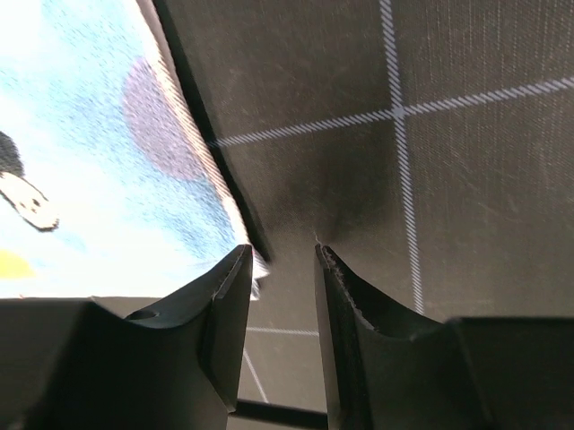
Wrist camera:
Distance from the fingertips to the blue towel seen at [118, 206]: 8.5 cm.
